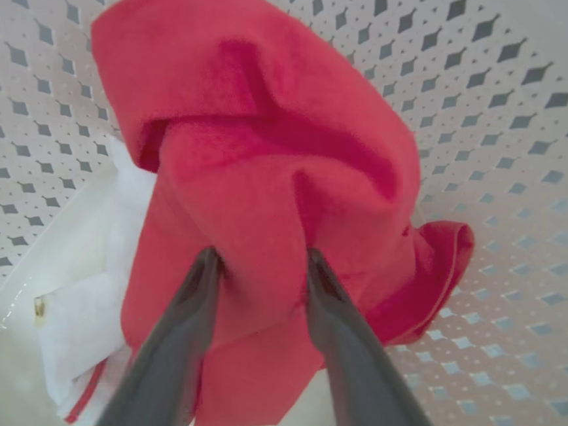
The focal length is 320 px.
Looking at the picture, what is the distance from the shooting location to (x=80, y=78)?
0.142 m

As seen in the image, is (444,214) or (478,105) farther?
(444,214)

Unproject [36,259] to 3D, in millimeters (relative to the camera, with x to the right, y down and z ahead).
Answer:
(-140, 26, 170)

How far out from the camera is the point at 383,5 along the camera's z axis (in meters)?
0.111

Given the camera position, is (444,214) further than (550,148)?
Yes

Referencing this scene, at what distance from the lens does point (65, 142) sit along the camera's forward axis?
160 mm

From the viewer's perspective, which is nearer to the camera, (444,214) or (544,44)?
(544,44)

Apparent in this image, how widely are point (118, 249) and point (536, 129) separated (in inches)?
7.76

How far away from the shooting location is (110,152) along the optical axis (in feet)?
0.611

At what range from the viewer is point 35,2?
4.16 inches

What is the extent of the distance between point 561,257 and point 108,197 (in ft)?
0.696

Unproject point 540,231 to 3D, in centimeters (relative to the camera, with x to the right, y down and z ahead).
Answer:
(8.5, 0.6, 10.8)

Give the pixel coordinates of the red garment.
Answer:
[254, 149]

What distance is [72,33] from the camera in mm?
124

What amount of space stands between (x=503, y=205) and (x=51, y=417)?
23.7 centimetres

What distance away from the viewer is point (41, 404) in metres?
0.159

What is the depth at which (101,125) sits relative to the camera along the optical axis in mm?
173

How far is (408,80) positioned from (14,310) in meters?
0.227
